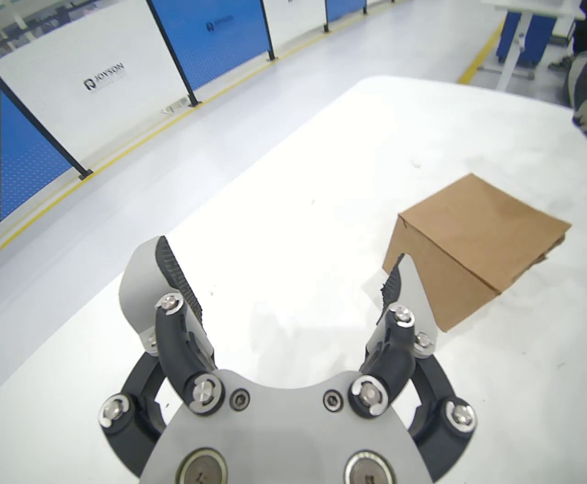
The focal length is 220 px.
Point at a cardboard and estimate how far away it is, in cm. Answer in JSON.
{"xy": [469, 239], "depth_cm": 14.3}
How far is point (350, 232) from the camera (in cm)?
26.4
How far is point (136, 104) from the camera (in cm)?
214.6
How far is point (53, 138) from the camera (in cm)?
175.4
